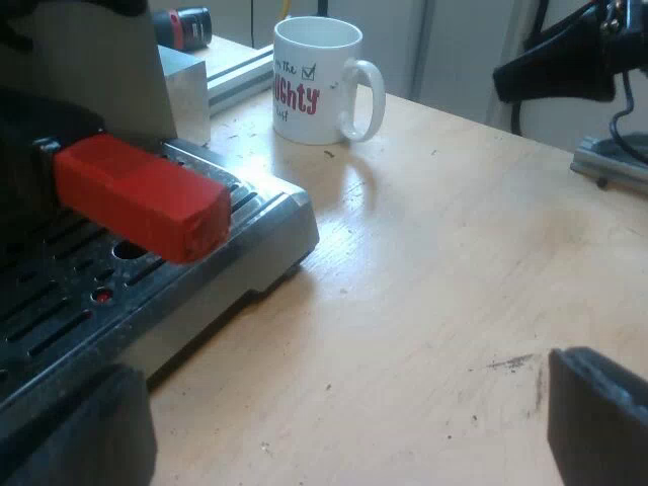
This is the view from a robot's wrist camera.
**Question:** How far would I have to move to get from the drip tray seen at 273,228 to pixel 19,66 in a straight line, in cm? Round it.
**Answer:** 17 centimetres

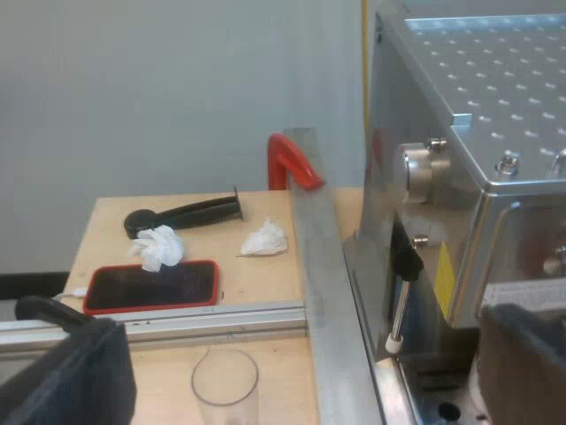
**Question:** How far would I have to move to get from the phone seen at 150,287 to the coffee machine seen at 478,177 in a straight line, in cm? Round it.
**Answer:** 46 centimetres

